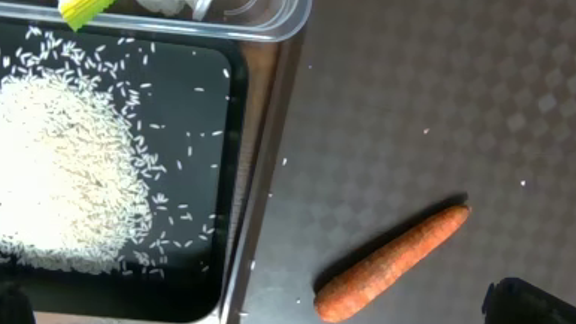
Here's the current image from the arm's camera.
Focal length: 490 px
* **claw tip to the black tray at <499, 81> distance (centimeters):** 30.7
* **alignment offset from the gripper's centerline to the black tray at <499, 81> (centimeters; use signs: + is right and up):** [17.1, -4.3]
